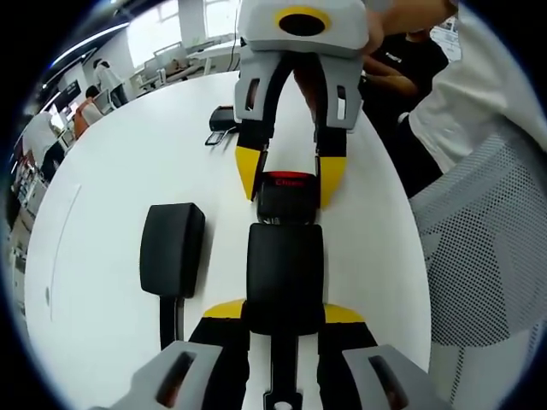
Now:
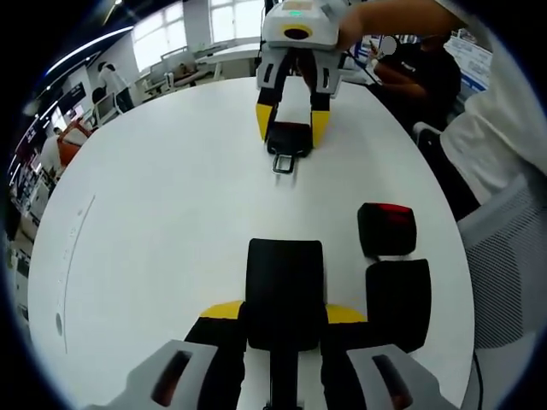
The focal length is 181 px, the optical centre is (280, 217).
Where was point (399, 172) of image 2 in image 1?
hidden
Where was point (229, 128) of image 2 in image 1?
[183, 117]
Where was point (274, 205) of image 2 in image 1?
[193, 175]
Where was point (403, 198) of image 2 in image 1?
hidden
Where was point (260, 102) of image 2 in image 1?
moved
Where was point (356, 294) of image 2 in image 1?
[245, 255]
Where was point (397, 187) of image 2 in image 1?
hidden
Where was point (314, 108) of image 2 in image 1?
moved
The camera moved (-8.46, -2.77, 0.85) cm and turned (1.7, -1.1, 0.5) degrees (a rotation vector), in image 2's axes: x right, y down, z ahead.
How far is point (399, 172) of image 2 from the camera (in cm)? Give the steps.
Match in image 1: hidden, so can't triangulate
Depth ≈ 20.2 cm
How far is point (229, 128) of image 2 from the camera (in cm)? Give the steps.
Match in image 1: (183, 117)
Lens distortion: too large to triangulate
Depth ≈ 24.2 cm
